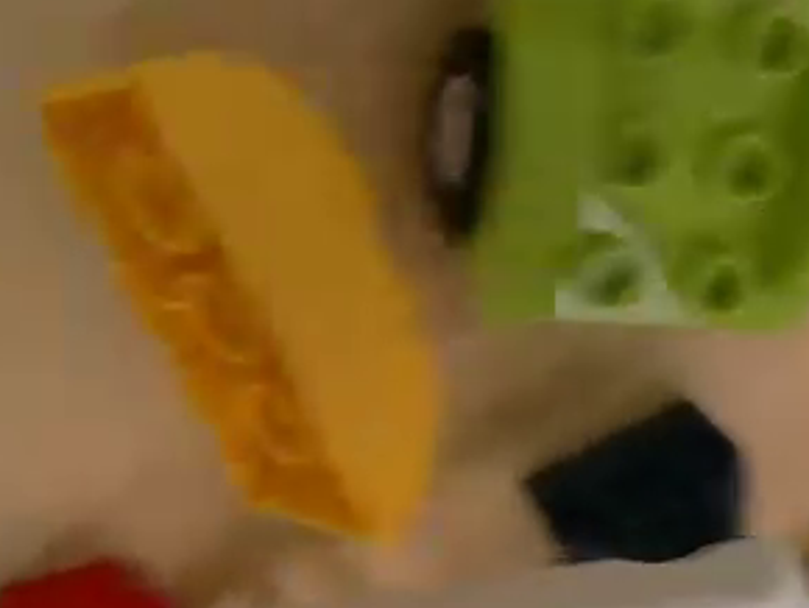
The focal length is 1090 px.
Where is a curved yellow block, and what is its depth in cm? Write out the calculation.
Position in the image: (230, 204)
Opposite edges: (153, 62), (400, 528)
Apparent size = √((400 - 153)² + (528 - 62)²) = 527 px
Real size ≈ 6.8 cm
Distance from the camera = focal length · real size / apparent size = 1090 · 6.8 / 527 = 14.1 cm
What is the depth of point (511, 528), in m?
0.191
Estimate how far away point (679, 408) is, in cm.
18.4
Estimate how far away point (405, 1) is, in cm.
15.5
